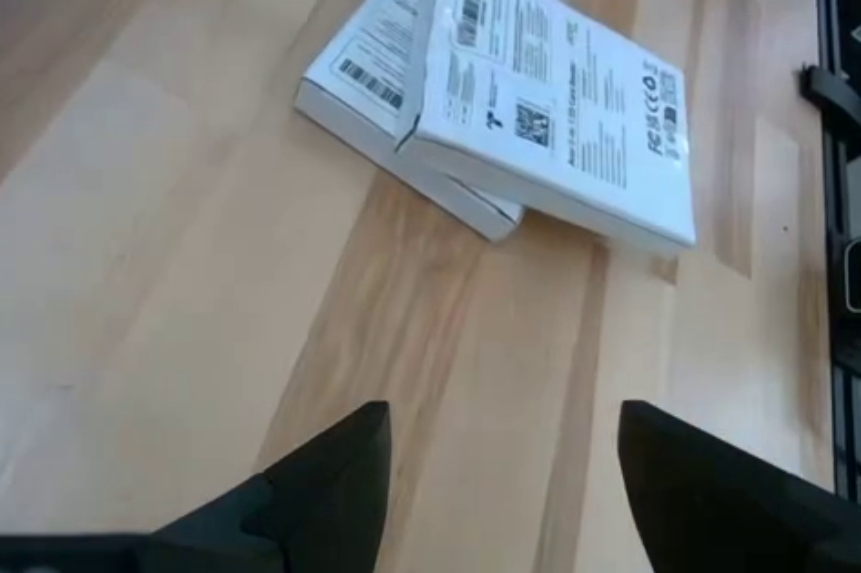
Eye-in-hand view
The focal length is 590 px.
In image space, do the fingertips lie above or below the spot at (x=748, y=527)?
above
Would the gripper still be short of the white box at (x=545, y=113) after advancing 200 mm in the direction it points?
no
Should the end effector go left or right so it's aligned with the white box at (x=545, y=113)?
right
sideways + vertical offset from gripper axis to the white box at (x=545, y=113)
19 mm right, 55 mm up
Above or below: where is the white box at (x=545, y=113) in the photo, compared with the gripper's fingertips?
above
